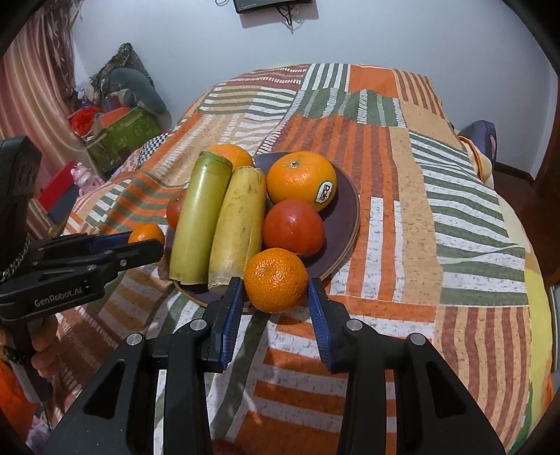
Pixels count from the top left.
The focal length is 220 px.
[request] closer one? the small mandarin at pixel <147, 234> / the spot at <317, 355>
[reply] The spot at <317, 355>
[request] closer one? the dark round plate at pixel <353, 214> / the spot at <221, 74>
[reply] The dark round plate at pixel <353, 214>
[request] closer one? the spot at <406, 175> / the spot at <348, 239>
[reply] The spot at <348, 239>
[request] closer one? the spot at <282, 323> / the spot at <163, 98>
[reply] The spot at <282, 323>
